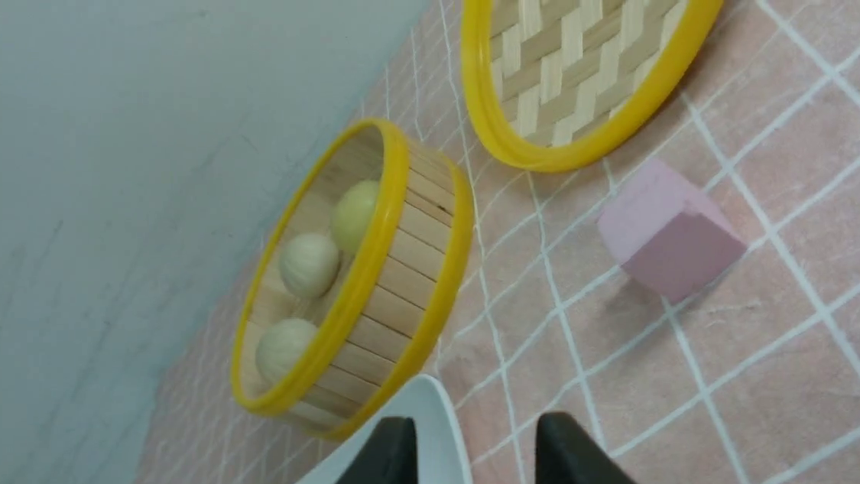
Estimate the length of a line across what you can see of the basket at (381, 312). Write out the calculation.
Physical span ≈ 20.3 cm
Edges: (291, 420), (421, 146)
Span in the image = √((421 - 291)² + (420 - 146)²) = 303 px
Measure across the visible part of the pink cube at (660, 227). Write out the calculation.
Physical span ≈ 4.9 cm
Edges: (622, 189), (712, 279)
Span in the image = √((712 - 622)² + (279 - 189)²) = 127 px
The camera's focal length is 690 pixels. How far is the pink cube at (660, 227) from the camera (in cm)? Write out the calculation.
Distance = focal length · physical span / span in the image = 690 · 4.9 / 127 = 26.6 cm
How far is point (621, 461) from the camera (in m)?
0.27
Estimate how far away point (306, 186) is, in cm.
60.2
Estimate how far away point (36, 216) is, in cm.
90.6
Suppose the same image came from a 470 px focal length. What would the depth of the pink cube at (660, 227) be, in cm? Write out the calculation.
Distance = focal length · physical span / span in the image = 470 · 4.9 / 127 = 18.1 cm
